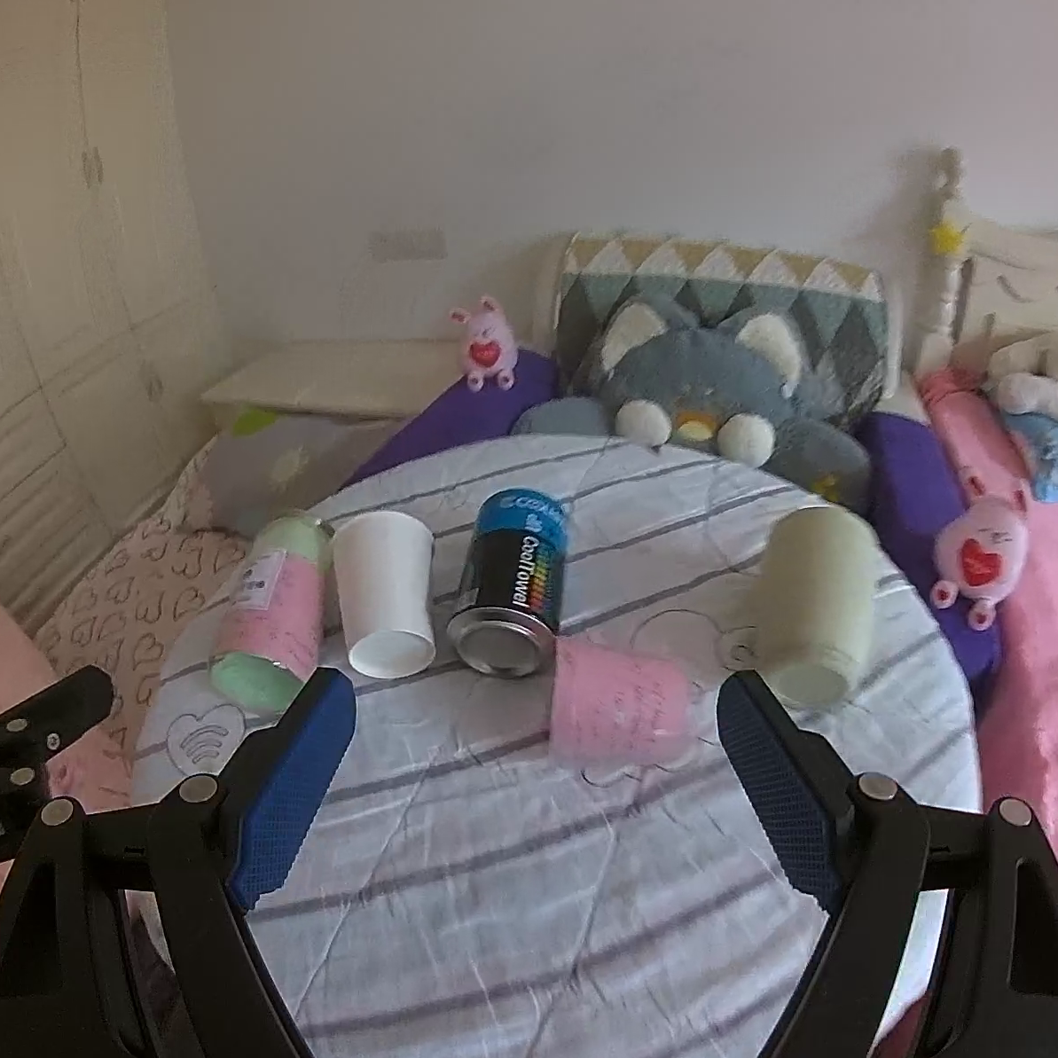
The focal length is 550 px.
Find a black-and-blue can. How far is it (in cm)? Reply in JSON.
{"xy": [512, 588], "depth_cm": 29.6}
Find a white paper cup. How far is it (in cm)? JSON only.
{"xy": [382, 592], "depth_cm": 30.6}
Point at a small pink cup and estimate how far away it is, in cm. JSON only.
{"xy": [620, 708], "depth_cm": 23.9}
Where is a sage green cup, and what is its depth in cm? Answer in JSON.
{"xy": [819, 605], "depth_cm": 26.0}
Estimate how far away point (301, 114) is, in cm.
111.3
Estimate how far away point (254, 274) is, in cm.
154.1
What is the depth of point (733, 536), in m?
0.393
